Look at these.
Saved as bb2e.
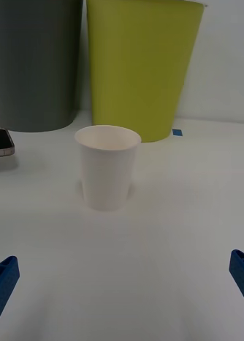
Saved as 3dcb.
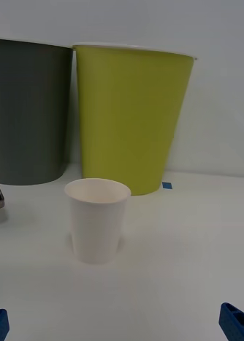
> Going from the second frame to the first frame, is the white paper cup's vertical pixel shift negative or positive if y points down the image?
negative
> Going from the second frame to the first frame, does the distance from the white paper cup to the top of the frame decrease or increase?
decrease
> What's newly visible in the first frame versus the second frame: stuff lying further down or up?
down
